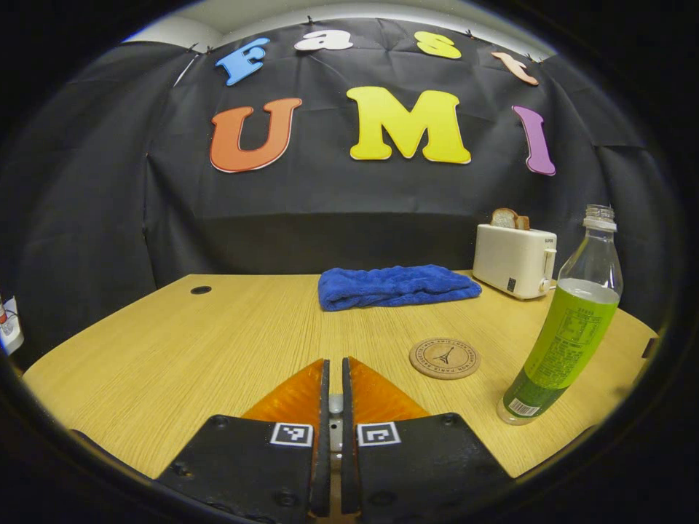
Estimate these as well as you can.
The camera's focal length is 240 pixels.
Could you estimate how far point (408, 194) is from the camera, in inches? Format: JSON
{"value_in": 22.2}
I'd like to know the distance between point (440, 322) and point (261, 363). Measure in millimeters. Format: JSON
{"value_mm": 267}
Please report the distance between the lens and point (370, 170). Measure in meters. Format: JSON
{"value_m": 0.564}
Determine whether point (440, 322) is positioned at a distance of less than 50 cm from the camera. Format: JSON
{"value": true}
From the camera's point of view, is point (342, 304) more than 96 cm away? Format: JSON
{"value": false}
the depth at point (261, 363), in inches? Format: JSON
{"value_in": 9.1}
